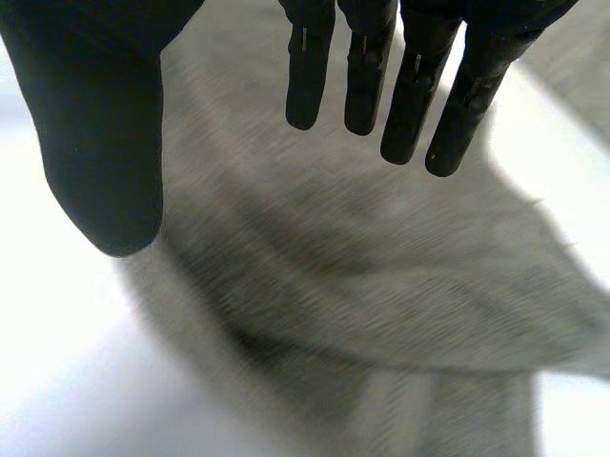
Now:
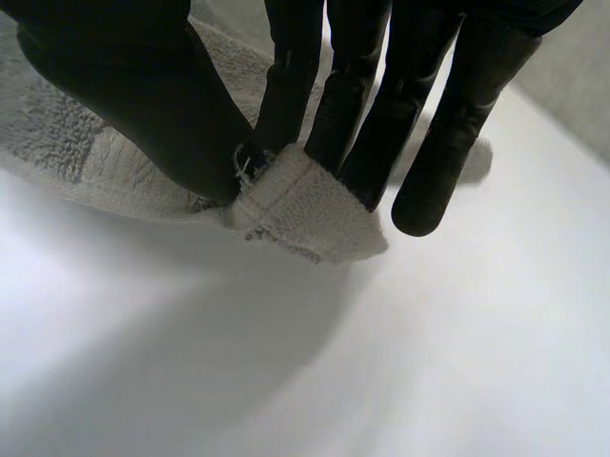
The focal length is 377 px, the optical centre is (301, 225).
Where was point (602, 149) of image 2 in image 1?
out of view
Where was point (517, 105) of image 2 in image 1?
out of view
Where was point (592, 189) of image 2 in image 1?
out of view
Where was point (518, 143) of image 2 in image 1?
out of view
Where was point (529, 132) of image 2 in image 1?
out of view
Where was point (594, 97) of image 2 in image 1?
out of view
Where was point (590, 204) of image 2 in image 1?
out of view
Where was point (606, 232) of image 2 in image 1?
out of view
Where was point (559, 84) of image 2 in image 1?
out of view
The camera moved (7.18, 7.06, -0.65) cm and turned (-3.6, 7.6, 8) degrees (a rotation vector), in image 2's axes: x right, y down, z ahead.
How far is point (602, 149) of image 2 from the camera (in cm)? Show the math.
Same point in image 1: out of view, so can't triangulate
Depth by eye ≈ 56.9 cm
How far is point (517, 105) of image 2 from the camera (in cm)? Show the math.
Same point in image 1: out of view, so can't triangulate
Depth by eye ≈ 57.4 cm
